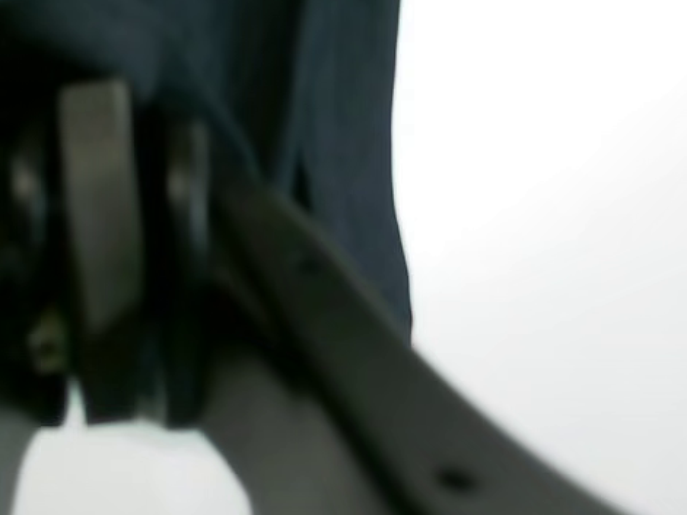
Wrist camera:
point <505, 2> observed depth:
22.6 centimetres.
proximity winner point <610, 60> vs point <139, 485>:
Point <139, 485>.
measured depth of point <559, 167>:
24.1 centimetres.
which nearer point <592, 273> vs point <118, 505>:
Point <118, 505>.
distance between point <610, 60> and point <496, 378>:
9.5 centimetres.
